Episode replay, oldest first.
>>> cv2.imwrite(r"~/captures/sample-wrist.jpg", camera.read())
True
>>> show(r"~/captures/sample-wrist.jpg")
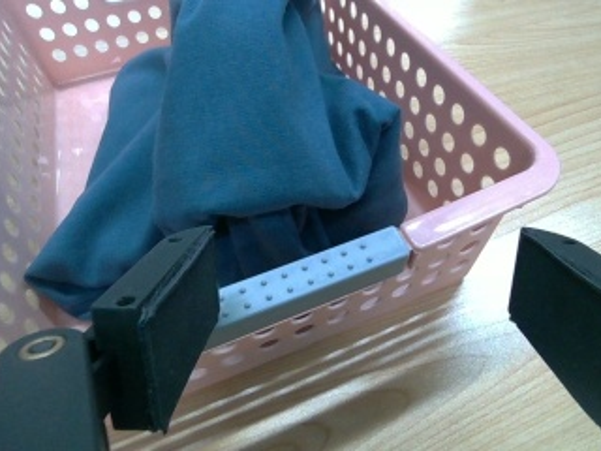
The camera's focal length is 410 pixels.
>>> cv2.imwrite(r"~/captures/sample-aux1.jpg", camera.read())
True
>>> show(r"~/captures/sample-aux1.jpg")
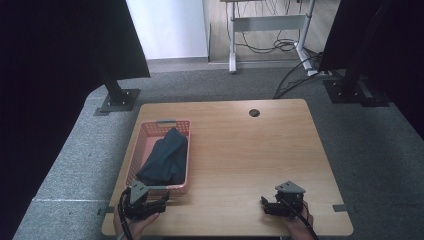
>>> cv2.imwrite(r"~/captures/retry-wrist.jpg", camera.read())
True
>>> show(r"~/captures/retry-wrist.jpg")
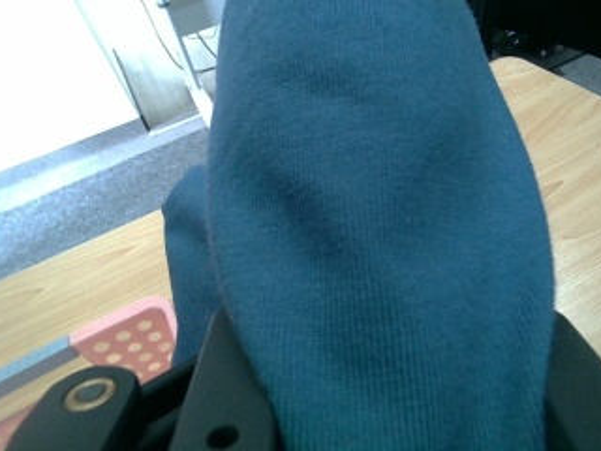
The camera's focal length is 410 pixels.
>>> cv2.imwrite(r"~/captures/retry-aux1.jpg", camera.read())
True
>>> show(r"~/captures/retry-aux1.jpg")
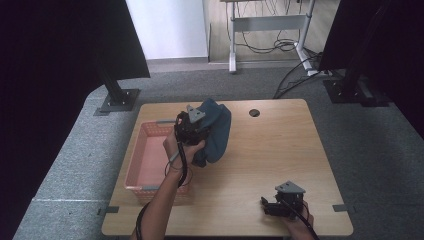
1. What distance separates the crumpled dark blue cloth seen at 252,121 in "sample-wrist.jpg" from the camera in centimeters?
Looks like 12.9 cm.
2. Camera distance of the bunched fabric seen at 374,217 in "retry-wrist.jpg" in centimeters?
The bunched fabric seen at 374,217 in "retry-wrist.jpg" sits about 6.2 cm away.
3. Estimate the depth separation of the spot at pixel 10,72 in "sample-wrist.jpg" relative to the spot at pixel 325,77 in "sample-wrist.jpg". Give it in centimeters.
I'd say 8.0 cm.
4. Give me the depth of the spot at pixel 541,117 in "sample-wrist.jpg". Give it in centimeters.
Roughly 27.0 cm.
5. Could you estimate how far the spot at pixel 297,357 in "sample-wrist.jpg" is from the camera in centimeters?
Its depth is about 18.4 cm.
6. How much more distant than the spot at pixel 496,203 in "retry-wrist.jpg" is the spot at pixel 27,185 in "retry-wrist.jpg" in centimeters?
Around 155.0 cm deeper.
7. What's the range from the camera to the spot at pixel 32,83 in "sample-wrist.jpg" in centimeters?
It's about 28.3 cm away.
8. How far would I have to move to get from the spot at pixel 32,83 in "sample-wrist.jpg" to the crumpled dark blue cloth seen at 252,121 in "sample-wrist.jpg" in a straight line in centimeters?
Somewhere around 23.2 cm.
